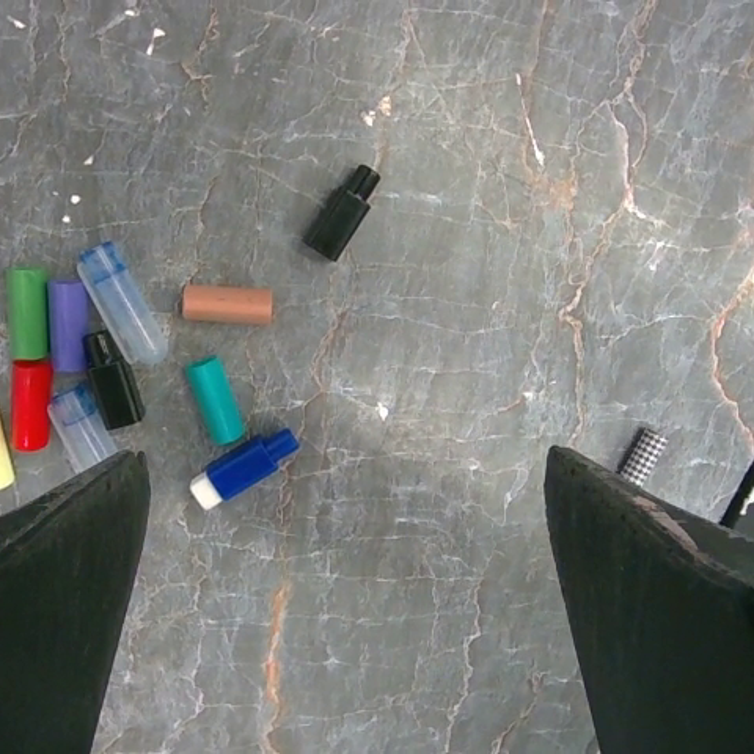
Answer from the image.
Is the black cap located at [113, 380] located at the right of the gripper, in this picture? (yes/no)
No

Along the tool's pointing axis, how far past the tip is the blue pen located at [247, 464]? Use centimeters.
5.2 centimeters or so.

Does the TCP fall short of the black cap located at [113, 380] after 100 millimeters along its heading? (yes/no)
No

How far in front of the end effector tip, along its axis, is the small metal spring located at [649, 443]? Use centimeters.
7.7 centimeters more.

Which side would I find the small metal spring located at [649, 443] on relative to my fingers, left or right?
From what I can see, right.

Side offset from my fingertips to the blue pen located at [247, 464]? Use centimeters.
3.6 centimeters to the left, roughly.

